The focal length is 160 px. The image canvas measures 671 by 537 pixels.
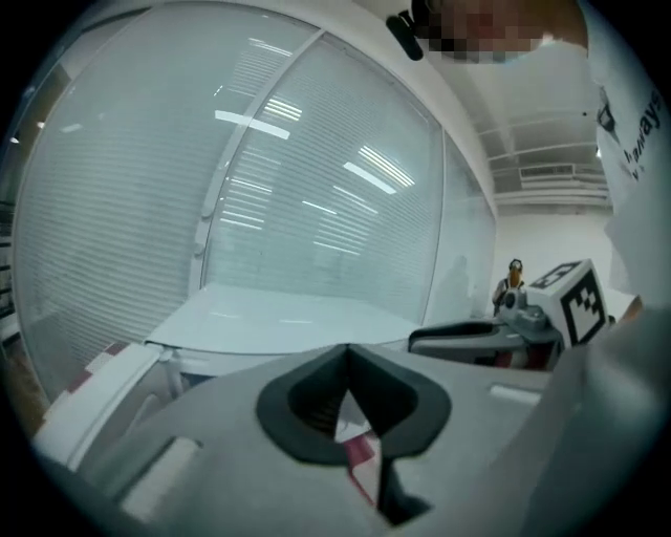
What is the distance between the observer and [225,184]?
370mm

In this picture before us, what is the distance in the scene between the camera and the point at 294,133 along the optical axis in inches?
17.63

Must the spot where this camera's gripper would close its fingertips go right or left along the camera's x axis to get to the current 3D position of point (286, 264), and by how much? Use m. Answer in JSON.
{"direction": "left", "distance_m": 0.171}

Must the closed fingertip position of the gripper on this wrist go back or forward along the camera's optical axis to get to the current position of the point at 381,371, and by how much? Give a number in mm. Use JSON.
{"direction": "back", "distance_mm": 38}

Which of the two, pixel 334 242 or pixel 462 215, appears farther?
pixel 462 215

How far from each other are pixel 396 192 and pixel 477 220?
1519 millimetres

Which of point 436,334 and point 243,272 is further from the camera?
point 243,272

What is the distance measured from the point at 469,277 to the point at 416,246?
1.086 meters

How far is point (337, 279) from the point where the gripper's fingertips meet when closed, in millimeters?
481

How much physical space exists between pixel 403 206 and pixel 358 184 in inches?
11.64

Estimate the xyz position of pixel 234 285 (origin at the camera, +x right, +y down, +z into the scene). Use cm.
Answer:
(-30.3, 5.3, 41.3)

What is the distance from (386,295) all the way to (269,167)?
0.710m

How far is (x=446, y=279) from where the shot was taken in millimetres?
1072

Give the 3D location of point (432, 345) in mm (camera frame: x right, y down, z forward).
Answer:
(87, 72, 124)

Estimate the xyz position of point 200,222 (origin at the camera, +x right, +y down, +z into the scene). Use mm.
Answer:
(-372, -122, 342)

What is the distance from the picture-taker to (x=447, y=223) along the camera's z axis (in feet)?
3.359

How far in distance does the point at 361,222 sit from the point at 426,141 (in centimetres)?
92.3

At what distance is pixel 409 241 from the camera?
0.800 m

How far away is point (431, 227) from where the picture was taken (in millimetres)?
911

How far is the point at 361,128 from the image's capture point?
1.916 ft

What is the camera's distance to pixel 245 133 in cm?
36.9

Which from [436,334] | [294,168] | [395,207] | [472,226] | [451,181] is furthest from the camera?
[472,226]

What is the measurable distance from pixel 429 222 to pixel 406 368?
1042mm

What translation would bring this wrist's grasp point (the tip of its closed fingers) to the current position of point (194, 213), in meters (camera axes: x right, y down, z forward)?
(-0.398, -0.201, 0.222)

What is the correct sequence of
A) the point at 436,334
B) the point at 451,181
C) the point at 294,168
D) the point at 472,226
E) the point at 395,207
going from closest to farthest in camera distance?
the point at 436,334 → the point at 294,168 → the point at 395,207 → the point at 451,181 → the point at 472,226

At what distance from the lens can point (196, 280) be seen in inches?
13.92

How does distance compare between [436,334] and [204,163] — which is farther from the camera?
[204,163]
